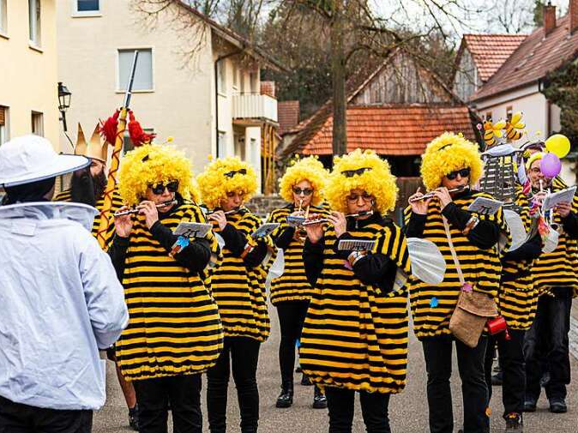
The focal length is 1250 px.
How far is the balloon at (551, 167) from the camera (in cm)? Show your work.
Endpoints: (550, 152), (550, 179)
Physical size ≈ 21.0 cm
Apparent size = 179 − 152 = 27 px
Depth = focal length × physical size / apparent size = 1250 × 21.0 / 27 = 972.2 cm
